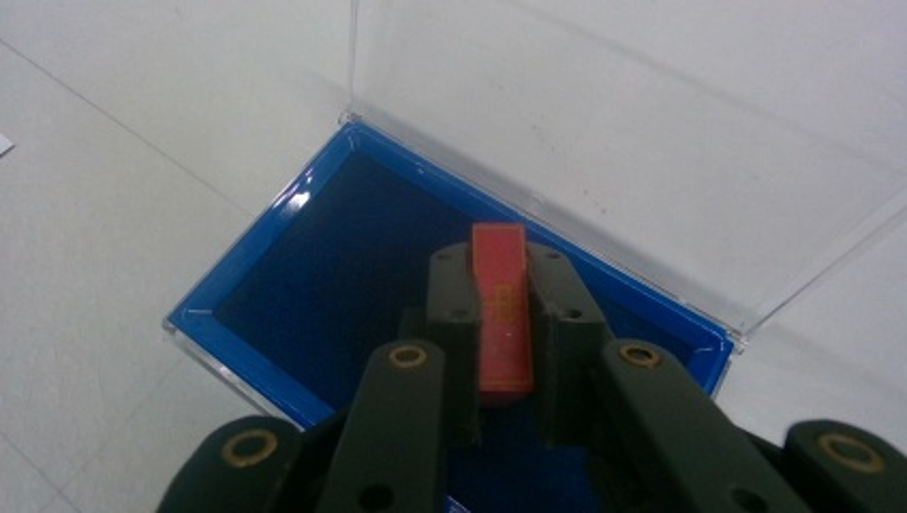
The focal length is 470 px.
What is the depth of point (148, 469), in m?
0.129
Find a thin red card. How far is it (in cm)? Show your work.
Pixel: (503, 311)
Edge pixels: (497, 222), (505, 395)
Size in pixels = √((505 − 497)² + (395 − 222)²) = 173 px
Real size ≈ 3.5 cm
Distance = focal length × real size ÷ size in pixels = 470 × 3.5 ÷ 173 = 9.5 cm
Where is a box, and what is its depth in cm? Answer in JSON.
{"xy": [324, 266], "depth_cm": 13.5}
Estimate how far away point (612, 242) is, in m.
0.154
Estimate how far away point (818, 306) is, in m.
0.145
